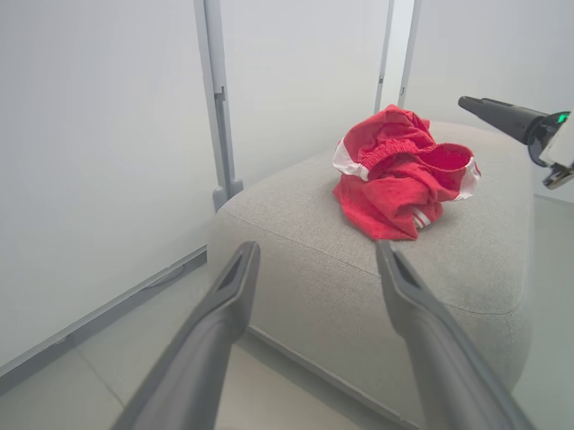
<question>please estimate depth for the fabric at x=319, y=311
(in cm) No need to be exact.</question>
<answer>44 centimetres</answer>
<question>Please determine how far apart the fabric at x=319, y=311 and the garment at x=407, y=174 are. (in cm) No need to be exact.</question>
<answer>24 centimetres</answer>
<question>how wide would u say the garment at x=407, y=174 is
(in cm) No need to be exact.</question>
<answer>17 centimetres</answer>
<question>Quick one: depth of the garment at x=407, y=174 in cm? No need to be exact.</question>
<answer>42 centimetres</answer>
